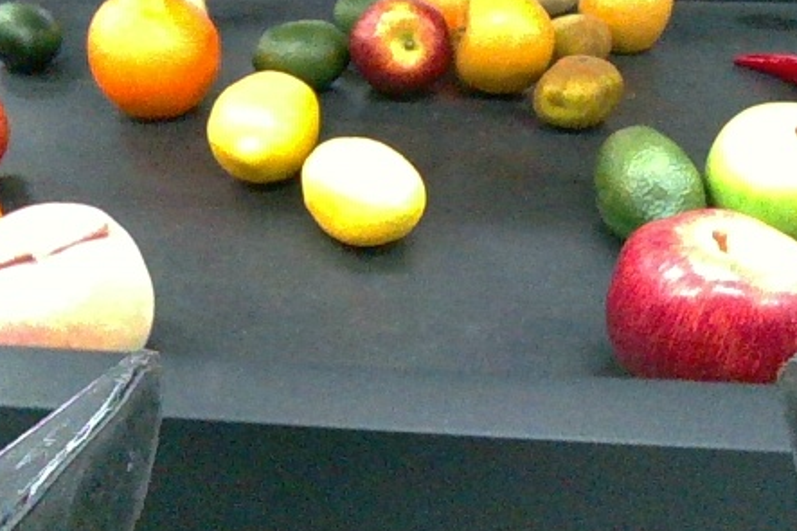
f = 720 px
Pushing the peach to the rounder yellow fruit @ (265, 125) moves it, in depth from the camera, farther
toward the lemon, the camera-relative depth direction for the red apple: farther
To line the lemon up with the gripper, the robot's other arm would have to move it in this image to the right.
To place the rounder yellow fruit @ (265, 125) at the red apple, the robot would have to move it horizontally to the right in the image.
Best lateral move for the gripper to line up with the peach: left.
